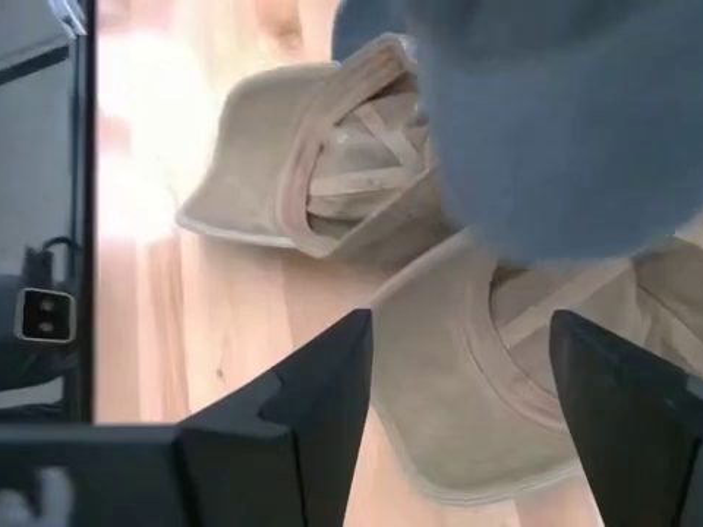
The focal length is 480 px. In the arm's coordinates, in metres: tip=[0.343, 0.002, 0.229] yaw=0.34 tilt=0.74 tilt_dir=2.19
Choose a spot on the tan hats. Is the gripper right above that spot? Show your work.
Tan hats: at (536, 365)
Where the gripper would land: (510, 399)
Offset right in the image ≈ 0.018 m
Offset up in the image ≈ 0.020 m
Image right, in the arm's axes = (cos(yaw), sin(yaw)) = (cos(0.34), sin(0.34)) = (0.943, 0.333)
Image up, in the arm's axes = (-sin(yaw), cos(yaw)) = (-0.333, 0.943)
Move = offset right * image right + offset up * image up = 0.018 * (0.943, 0.333) + 0.020 * (-0.333, 0.943) = (0.010, 0.025) m
Goal = tip + move = (0.343, 0.002) + (0.010, 0.025) = (0.353, 0.027) m
Distance to move = sqrt(0.010^2 + 0.025^2) = 0.027 m
Lined up (within 0.02 m)? 0.027 >= 0.02, so no
